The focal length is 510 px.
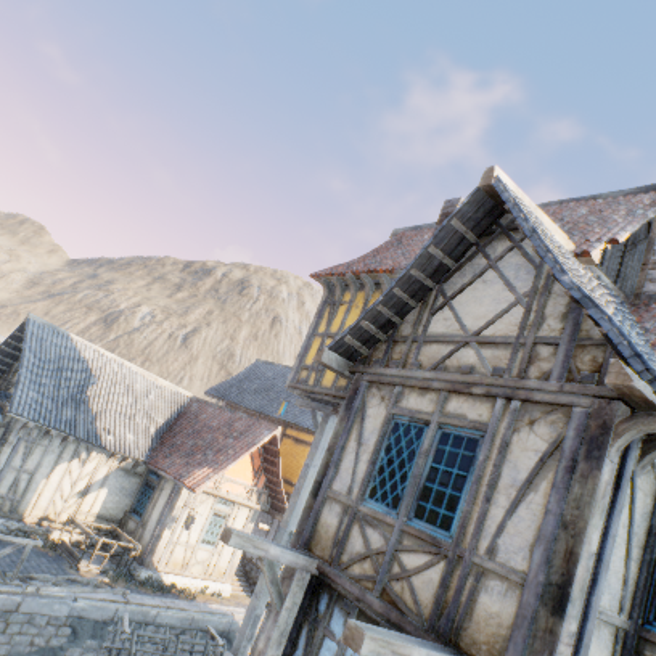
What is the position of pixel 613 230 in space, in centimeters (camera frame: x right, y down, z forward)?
(465, -160, 917)

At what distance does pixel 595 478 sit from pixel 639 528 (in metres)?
0.90

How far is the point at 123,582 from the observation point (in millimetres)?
15255

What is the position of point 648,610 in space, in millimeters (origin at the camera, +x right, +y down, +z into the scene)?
(3146, 2822, 5530)

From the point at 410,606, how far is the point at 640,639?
221cm

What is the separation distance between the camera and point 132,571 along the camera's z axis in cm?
1576

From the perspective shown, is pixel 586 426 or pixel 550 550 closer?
pixel 550 550

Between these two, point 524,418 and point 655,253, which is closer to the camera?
point 524,418

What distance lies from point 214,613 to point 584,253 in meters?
14.9

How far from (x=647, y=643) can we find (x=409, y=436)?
3.16 meters

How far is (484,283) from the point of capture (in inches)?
301

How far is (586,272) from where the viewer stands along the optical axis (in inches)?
327

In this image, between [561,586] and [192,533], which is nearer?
[561,586]

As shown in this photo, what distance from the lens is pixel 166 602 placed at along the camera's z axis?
14965mm

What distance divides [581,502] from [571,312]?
7.16 ft

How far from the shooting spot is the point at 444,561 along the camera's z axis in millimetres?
6005

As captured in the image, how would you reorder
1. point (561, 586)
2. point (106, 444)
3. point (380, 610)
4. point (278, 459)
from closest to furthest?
1. point (561, 586)
2. point (380, 610)
3. point (106, 444)
4. point (278, 459)

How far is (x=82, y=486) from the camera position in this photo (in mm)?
16648

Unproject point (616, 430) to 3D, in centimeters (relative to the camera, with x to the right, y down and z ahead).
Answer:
(279, 101, 542)

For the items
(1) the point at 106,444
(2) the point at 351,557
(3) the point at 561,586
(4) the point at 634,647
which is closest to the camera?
(3) the point at 561,586

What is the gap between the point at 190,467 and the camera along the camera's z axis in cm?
1725

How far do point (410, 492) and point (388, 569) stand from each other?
0.97 meters

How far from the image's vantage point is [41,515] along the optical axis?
15.7 meters
